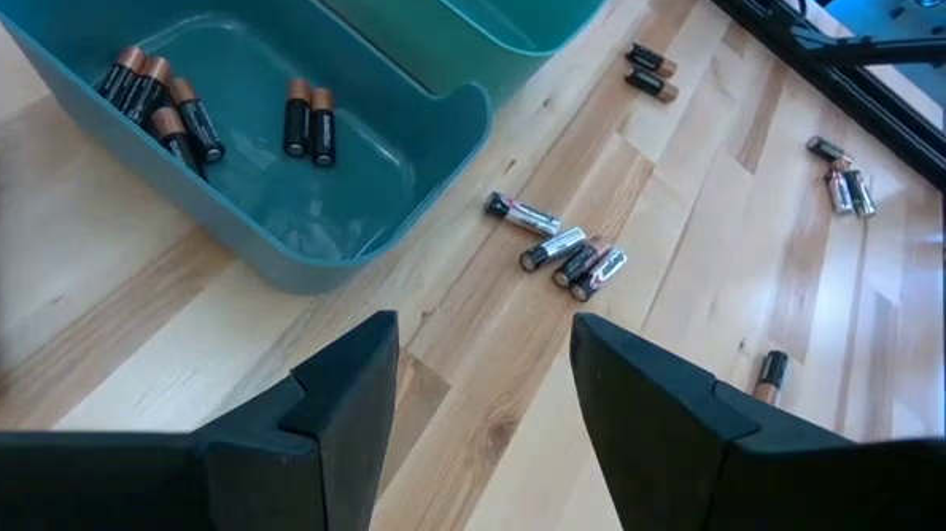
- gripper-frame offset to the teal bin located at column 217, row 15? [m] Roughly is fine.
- 0.15 meters to the left; 0.08 meters up; 0.25 meters forward
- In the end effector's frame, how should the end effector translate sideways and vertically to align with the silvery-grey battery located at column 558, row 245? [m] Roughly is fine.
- 0.06 meters to the right; 0.06 meters down
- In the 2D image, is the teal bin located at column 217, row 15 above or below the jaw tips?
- above
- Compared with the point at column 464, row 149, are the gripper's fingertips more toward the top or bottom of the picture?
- bottom
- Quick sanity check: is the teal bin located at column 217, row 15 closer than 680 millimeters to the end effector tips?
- yes
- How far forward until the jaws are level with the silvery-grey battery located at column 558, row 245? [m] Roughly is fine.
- 0.22 meters
